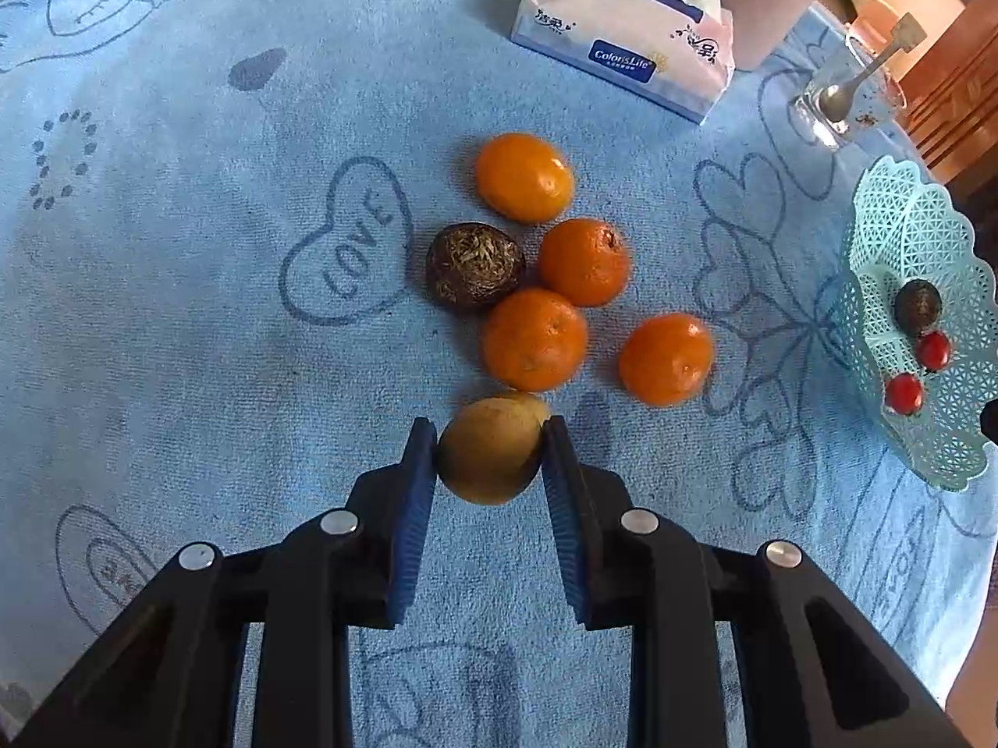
Considering true physical size, which is larger: the tissue pack or the dark wrinkled fruit near (474, 264)? -> tissue pack
In the photo, does the dark wrinkled fruit near (474, 264) lie right or left of the tissue pack? -> left
is the tissue pack left or right of the small yellow-brown fruit near (491, 443) in this picture? -> right
Is the tissue pack positioned nearer to the camera than the small yellow-brown fruit near (491, 443), or farther away from it? Answer with closer or farther. -> farther
